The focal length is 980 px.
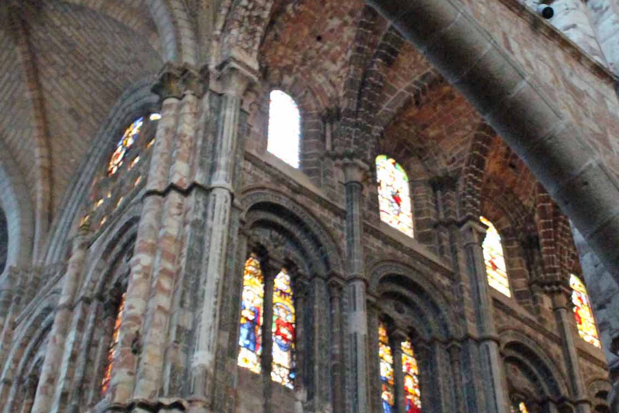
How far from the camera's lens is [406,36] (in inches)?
209

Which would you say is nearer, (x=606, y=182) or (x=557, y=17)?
(x=606, y=182)

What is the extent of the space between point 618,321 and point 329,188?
26.8 feet

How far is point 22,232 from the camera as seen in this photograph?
14607 mm

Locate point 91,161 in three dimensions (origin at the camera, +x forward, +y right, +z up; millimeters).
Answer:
(14646, -3192, 665)

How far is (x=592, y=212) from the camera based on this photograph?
15.4 feet

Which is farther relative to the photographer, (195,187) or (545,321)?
(545,321)

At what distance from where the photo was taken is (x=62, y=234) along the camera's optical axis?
14351 millimetres

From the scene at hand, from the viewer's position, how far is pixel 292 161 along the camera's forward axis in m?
13.1

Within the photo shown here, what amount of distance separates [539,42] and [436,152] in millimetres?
9567

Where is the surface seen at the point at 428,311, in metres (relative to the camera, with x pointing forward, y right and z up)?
(12.52, 1.52, -1.34)

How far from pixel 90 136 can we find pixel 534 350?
722 cm

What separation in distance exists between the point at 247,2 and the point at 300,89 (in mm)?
1632

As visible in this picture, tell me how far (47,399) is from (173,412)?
2.78 metres

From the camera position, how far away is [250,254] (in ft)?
37.3

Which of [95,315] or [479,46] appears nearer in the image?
[479,46]

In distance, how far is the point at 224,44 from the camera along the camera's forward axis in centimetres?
1253

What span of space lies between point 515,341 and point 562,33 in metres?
8.20

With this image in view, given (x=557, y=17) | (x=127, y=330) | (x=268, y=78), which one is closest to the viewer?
(x=557, y=17)

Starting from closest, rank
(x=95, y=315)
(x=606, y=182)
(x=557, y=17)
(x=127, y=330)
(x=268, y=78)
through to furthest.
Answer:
1. (x=606, y=182)
2. (x=557, y=17)
3. (x=127, y=330)
4. (x=95, y=315)
5. (x=268, y=78)

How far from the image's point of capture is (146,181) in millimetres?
11675

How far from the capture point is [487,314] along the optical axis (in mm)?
12555

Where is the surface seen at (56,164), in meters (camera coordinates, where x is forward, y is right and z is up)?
(14.95, -3.76, 0.64)
